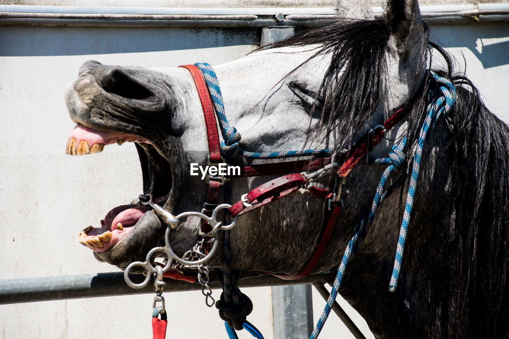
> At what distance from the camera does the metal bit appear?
0.984 meters
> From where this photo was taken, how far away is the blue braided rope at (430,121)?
1.071 meters
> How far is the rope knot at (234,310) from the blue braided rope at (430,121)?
0.490 meters
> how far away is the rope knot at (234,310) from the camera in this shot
1.134 meters
